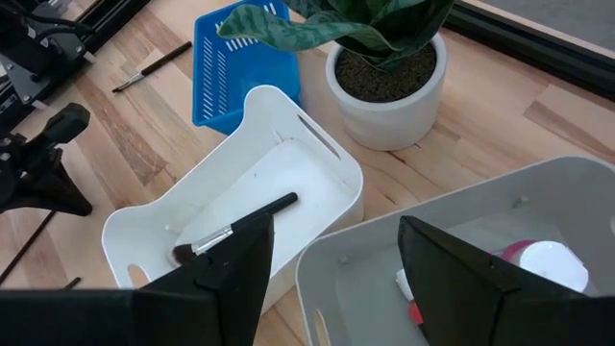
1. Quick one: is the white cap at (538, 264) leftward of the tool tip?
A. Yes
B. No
B
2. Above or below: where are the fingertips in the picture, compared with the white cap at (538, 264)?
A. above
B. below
A
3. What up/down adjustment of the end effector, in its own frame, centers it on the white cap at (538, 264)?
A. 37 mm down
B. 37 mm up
A
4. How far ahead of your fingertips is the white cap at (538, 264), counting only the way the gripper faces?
29 mm
